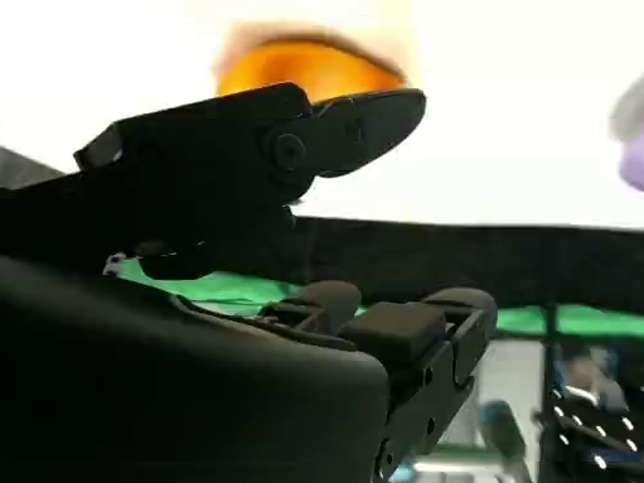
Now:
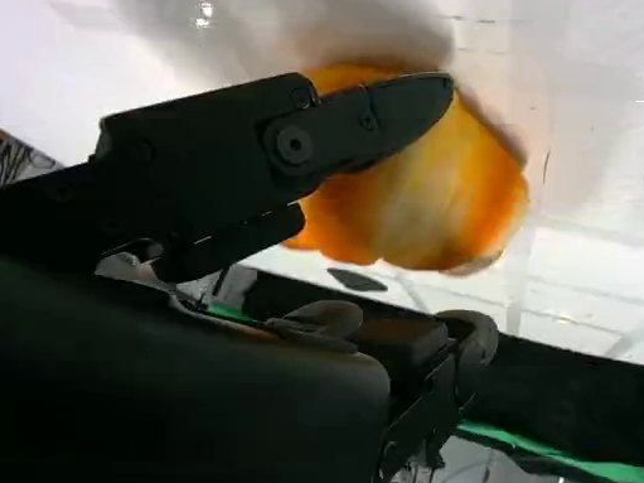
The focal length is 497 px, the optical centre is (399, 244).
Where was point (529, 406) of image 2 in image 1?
[429, 285]
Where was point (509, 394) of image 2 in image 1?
[411, 279]
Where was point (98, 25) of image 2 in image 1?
[71, 27]
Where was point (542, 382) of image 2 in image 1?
[436, 264]
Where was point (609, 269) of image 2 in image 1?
[462, 152]
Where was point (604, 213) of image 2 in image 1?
[451, 115]
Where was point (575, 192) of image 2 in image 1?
[431, 104]
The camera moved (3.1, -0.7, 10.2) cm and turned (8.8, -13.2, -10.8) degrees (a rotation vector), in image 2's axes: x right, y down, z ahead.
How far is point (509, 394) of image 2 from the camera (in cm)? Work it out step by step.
Match in image 1: (411, 279)
Lens distortion: small
Without the rotation = (411, 279) rotated by (-8.8, 13.2, 10.8) degrees = (515, 372)
Parallax in y = 372 - 394 = -22 px
Pixels from centre = 372 - 244 = 128 px
Depth = (focal length · move down - pixels from centre · move ahead) / parallax = (497 · (-0.7) - 128 · 10.2) / (-22) = (-347.9 - 1305.6) / (-22) = -1653.5 / (-22) = 75.2 cm
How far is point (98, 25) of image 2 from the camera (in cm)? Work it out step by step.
Match in image 1: (71, 27)
Lens distortion: small
Without the rotation = (71, 27) rotated by (-8.8, 13.2, 10.8) degrees = (259, 91)
Parallax in x = 259 - 98 = 161 px
Pixels from centre = 259 - 399 = -140 px
Depth = (focal length · move right - pixels from centre · move ahead) / parallax = (497 · 3.1 - (-140) · 10.2) / 161 = (1540.7 - (-1428)) / 161 = 2968.7 / 161 = 18.4 cm
